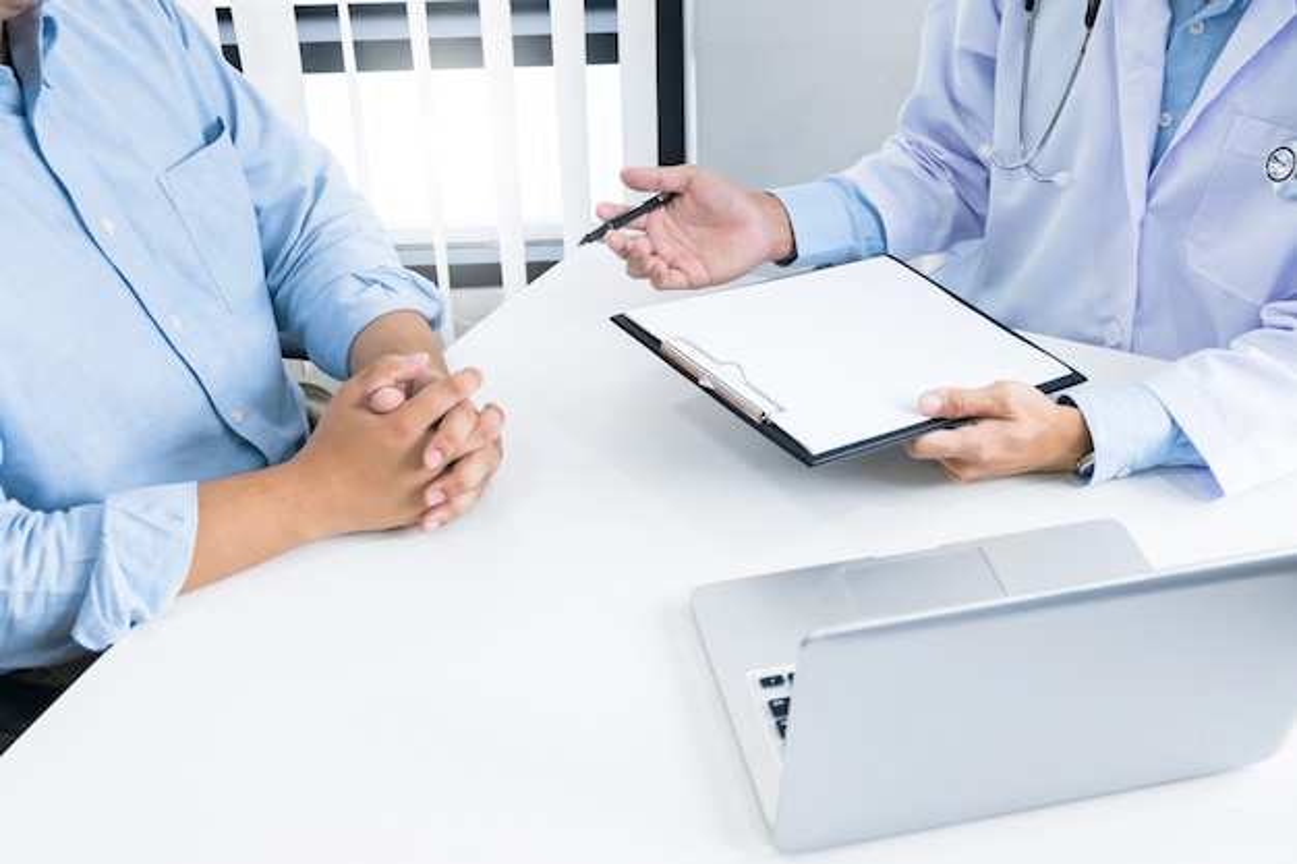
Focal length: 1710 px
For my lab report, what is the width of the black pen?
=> Edge to edge, the black pen spans 9 millimeters.
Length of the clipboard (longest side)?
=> At its longest, the clipboard measures roughly 343 millimeters.
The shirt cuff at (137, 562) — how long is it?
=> Measured along its longest side, the shirt cuff at (137, 562) is about 121 millimeters.
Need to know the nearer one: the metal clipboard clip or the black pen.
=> In the comparison between the metal clipboard clip and the black pen, the closer to the camera is the metal clipboard clip.
